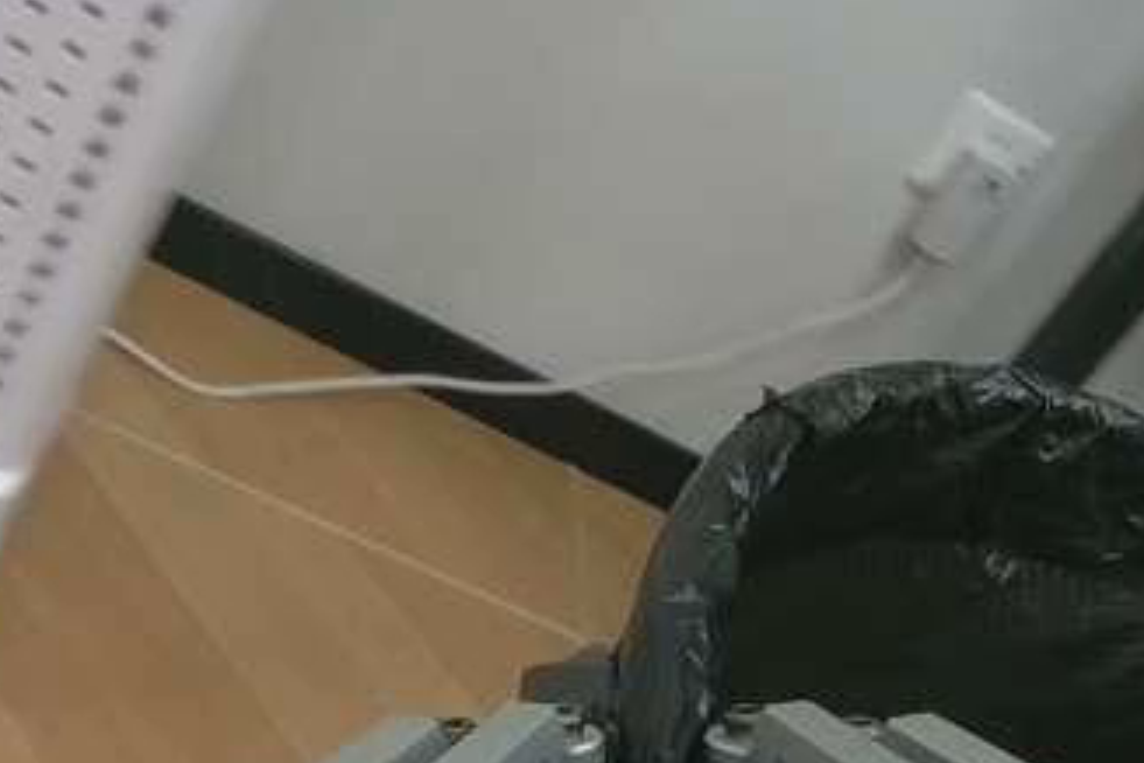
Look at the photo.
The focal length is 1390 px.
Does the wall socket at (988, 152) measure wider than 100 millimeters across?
no
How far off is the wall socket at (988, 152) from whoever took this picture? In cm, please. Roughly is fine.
106
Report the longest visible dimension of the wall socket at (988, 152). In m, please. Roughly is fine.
0.13
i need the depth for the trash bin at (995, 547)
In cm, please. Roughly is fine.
28
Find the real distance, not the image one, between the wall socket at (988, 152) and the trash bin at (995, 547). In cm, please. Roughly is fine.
84
